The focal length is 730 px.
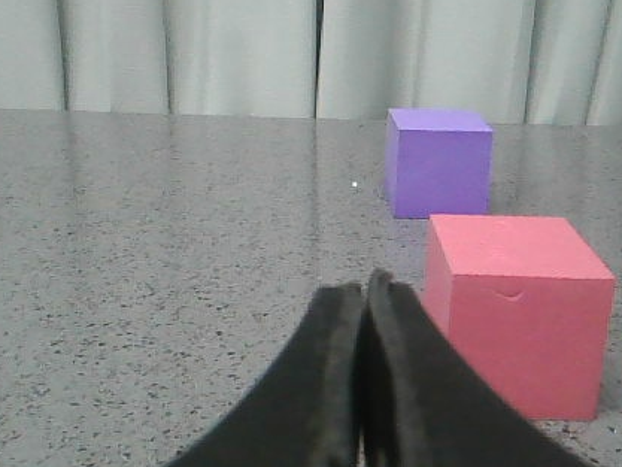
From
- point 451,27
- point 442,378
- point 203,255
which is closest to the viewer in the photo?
point 442,378

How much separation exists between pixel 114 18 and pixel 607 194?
466 mm

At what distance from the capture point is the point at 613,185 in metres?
0.547

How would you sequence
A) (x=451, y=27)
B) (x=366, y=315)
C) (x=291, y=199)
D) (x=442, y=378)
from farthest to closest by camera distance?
(x=451, y=27) > (x=291, y=199) > (x=366, y=315) > (x=442, y=378)

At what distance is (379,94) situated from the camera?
2.404 feet

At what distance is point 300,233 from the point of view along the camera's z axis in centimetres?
44.7

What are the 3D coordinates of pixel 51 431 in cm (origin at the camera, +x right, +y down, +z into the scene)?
(-9.1, 6.9, 27.6)

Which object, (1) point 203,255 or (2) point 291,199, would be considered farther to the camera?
(2) point 291,199

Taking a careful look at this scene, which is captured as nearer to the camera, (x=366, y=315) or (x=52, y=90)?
(x=366, y=315)

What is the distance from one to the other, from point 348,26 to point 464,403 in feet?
2.132

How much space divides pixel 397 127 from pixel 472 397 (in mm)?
387

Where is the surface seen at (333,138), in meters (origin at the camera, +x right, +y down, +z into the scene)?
(0.020, -0.087, 0.659)

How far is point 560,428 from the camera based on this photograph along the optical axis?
27.7 cm

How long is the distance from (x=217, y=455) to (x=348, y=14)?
659 millimetres

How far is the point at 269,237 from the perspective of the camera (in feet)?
1.449

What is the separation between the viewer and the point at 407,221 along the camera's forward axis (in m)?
0.467

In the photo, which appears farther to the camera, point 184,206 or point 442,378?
point 184,206

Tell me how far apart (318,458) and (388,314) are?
3.8cm

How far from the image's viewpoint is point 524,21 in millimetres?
677

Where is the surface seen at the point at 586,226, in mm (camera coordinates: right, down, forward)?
(179, -5, 467)

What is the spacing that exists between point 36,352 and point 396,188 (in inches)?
9.19

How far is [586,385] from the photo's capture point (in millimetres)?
275

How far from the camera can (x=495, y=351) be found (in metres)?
0.271
